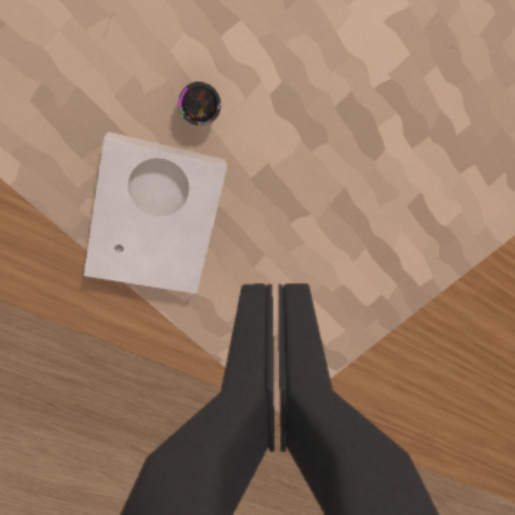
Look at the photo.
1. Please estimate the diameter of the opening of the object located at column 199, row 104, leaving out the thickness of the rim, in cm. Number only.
2.6
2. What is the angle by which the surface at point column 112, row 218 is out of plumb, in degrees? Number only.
90
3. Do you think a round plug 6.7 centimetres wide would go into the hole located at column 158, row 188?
No
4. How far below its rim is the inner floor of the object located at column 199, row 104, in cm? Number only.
1.9
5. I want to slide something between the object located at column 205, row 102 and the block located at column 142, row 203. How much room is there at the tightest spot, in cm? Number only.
2.4
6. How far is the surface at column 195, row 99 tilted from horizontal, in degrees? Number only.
1
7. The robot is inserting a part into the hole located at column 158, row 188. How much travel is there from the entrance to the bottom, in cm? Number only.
1.7
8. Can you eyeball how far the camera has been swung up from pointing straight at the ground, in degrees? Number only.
25
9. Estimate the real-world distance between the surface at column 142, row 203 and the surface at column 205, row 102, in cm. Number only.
9.4
